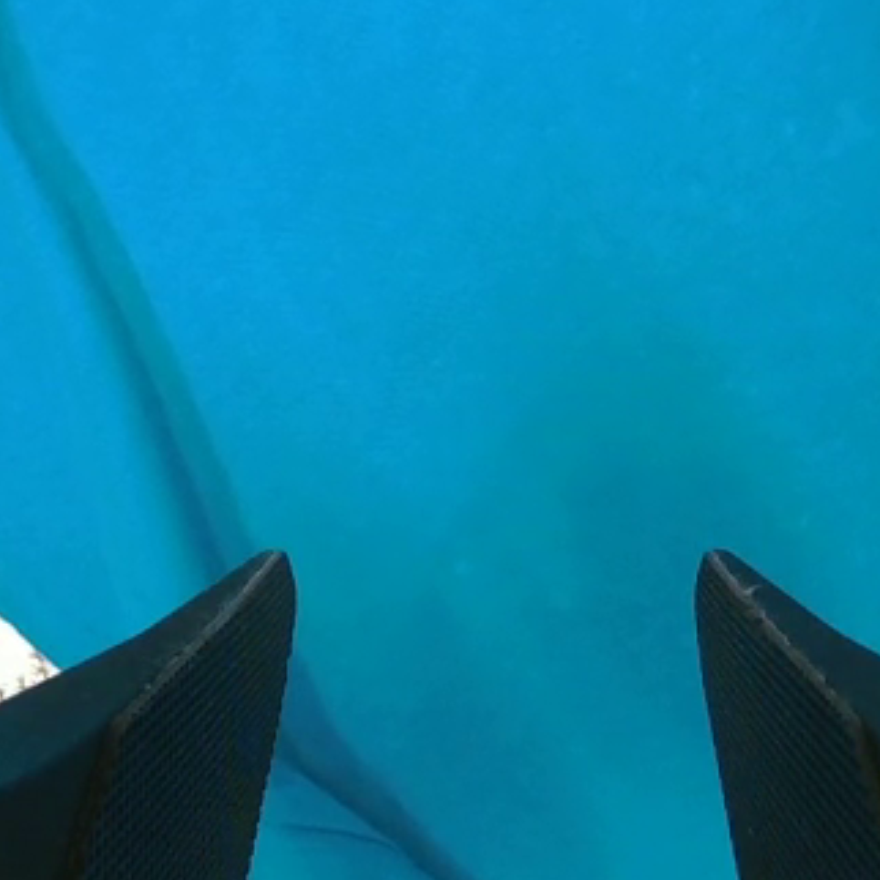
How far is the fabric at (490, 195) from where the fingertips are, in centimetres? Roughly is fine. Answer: 12
